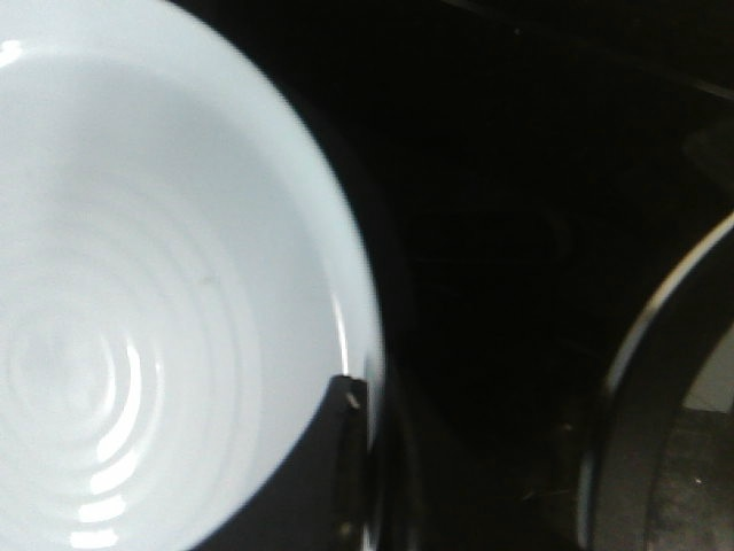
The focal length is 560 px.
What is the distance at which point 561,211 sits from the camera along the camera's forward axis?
0.126 metres

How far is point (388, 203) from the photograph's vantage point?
134mm

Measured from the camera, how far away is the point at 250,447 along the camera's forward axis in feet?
0.442

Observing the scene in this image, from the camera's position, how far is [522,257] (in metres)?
0.128

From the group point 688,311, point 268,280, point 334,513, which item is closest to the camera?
point 334,513

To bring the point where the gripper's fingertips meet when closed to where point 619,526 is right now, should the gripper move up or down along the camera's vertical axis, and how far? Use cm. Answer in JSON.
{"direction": "down", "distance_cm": 2.1}

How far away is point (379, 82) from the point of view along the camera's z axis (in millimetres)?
133

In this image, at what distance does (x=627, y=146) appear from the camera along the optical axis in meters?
0.123

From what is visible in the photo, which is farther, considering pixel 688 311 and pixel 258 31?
pixel 258 31

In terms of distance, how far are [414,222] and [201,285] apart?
0.055m

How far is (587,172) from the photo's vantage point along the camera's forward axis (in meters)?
0.125

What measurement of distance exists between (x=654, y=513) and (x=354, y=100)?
109 millimetres

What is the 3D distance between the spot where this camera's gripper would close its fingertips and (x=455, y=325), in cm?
2.9

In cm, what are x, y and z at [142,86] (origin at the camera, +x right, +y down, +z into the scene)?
(-5.4, -4.3, 13.9)

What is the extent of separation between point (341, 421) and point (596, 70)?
3.65 inches

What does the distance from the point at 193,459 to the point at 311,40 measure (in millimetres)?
106

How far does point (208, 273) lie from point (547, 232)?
0.082m

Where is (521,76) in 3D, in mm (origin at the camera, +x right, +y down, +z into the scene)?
(35, -42, 127)

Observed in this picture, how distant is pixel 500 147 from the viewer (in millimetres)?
128

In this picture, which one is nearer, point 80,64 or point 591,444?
point 591,444

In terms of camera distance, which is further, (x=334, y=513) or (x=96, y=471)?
(x=96, y=471)

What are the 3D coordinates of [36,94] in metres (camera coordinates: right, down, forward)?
(-0.084, -0.043, 0.146)

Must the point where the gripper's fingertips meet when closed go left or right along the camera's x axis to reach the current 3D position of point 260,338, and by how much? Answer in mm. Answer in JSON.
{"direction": "left", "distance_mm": 28}

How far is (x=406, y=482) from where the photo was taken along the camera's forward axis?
0.091 metres

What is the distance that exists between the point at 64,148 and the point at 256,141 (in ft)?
0.180

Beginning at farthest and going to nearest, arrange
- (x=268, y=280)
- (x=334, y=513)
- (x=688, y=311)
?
(x=268, y=280) > (x=688, y=311) > (x=334, y=513)

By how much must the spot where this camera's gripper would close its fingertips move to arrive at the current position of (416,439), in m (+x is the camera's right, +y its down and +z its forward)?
(0.006, -0.004, -0.026)
